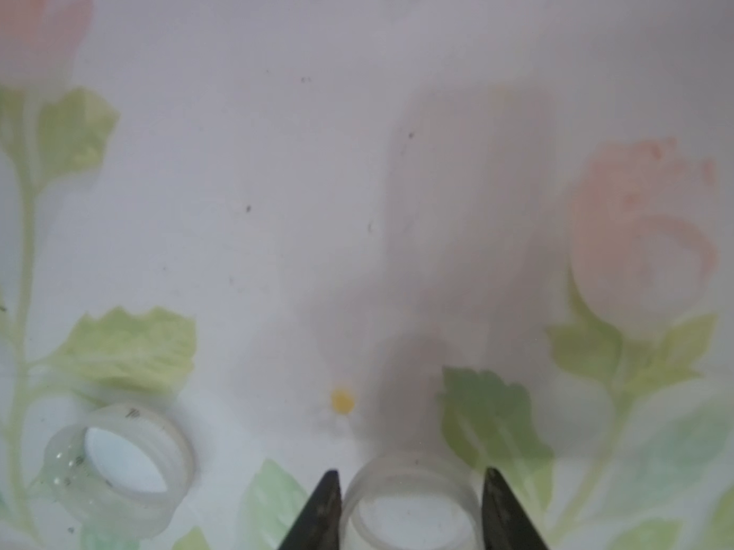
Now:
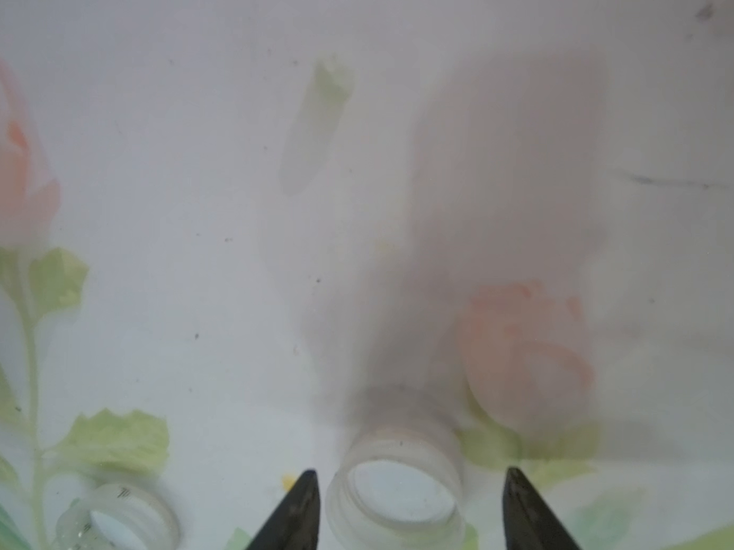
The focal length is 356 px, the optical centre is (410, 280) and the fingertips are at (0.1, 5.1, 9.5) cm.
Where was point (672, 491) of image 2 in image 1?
out of view
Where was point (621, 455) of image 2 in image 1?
[731, 356]
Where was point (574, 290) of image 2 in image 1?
[710, 152]
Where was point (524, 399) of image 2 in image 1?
[633, 288]
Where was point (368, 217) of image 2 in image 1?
[482, 52]
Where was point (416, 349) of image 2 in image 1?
[515, 226]
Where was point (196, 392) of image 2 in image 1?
[238, 283]
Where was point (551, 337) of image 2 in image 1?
[675, 210]
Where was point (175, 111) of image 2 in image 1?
out of view
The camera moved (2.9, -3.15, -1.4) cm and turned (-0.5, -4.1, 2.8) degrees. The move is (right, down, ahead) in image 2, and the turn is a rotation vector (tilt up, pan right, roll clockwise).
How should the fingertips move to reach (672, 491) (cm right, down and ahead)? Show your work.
In image 1: out of view, so can't triangulate
Depth: about 9.7 cm
Right of the camera: about 7.1 cm
Down from the camera: about 5.3 cm
From the fingertips = (right, down, depth) - fingertips = (7.1, 5.3, 9.7) - (0.1, 5.1, 9.5) = (7.0, 0.2, 0.2) cm
Would closing now pinch that exact spot? no
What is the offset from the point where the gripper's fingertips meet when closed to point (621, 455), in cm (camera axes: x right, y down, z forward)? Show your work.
In image 1: (731, 356)
Lens distortion: small
Corrected for the turn = (731, 356) rotated by (0.5, 4.1, -2.8) degrees = (783, 341)
Shift in x = 783 - 621 = 162 px
Pixels from centre = 783 - 410 = 373 px
Depth = (focal length * move right - pixels from centre * move ahead) / shift = (356 * 2.9 - 373 * (-1.4)) / 162 = (1032.4 - (-522.2)) / 162 = 1554.6 / 162 = 9.6 cm
Right of the camera: about 5.7 cm
Down from the camera: about 4.4 cm
From the fingertips = (right, down, depth) - fingertips = (5.7, 4.4, 9.6) - (0.1, 5.1, 9.5) = (5.6, -0.7, 0.1) cm
Would closing now pinch that exact spot? no
